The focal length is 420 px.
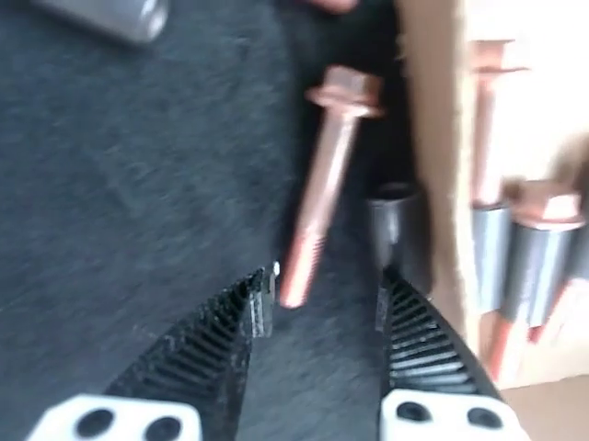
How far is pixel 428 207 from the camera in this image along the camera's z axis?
0.435 ft

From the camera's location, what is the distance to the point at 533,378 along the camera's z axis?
0.17 meters

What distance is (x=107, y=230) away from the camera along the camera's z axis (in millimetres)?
136

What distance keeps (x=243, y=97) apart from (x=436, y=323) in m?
0.08

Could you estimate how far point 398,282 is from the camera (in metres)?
0.12

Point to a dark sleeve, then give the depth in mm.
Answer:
[396,225], 132 mm

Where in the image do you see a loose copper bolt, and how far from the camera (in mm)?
(329, 175), 126 mm

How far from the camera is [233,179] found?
13.5 centimetres

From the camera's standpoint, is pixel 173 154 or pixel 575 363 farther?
pixel 575 363

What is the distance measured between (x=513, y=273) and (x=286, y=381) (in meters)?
0.09

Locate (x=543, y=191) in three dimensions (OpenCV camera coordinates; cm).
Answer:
(8.0, -0.7, 13.3)

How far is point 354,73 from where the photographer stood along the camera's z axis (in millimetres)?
113

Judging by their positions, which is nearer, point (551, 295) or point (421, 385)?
point (421, 385)

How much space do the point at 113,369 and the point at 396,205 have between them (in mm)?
118

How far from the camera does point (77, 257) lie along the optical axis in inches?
5.42

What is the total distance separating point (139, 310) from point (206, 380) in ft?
0.23

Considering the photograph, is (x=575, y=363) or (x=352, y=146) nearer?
(x=352, y=146)

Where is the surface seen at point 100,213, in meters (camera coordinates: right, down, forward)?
(-0.061, 0.000, 0.134)

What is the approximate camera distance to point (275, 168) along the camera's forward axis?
5.33 inches
